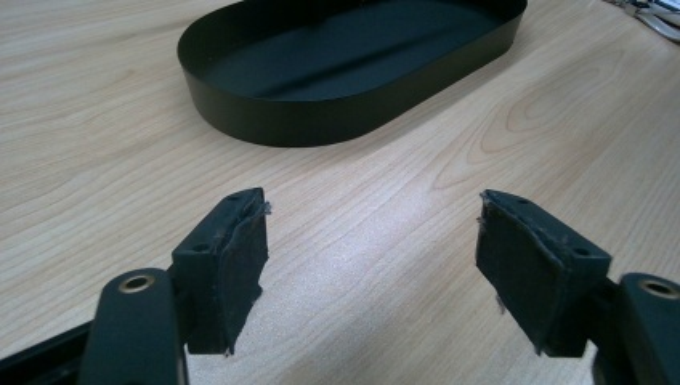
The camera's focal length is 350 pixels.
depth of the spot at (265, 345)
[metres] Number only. 0.126
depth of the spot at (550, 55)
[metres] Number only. 0.285
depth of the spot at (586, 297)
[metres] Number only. 0.066
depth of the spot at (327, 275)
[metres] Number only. 0.146
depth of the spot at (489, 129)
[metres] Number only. 0.215
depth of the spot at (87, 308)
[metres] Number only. 0.134
